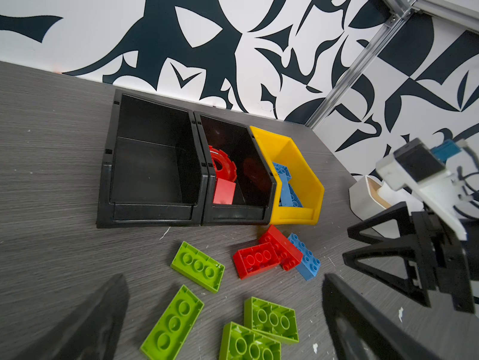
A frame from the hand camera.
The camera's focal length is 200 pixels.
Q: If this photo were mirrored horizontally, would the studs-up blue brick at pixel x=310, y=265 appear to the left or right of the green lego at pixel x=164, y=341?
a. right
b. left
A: b. left
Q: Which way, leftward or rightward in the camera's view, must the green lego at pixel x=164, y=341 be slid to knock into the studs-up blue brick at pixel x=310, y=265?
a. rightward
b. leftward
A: a. rightward
